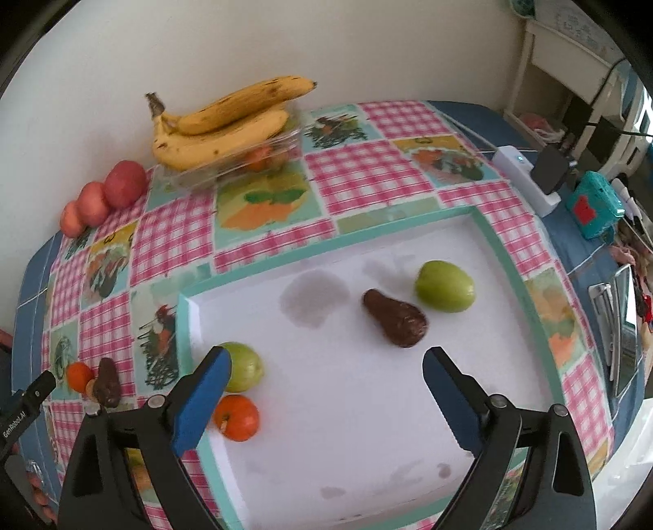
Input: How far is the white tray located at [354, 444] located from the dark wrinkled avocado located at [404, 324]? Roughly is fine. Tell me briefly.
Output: Around 10 centimeters, point to point.
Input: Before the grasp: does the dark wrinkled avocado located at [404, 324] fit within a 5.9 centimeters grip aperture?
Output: yes
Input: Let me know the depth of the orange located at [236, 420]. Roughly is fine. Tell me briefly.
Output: 15 centimeters or so.
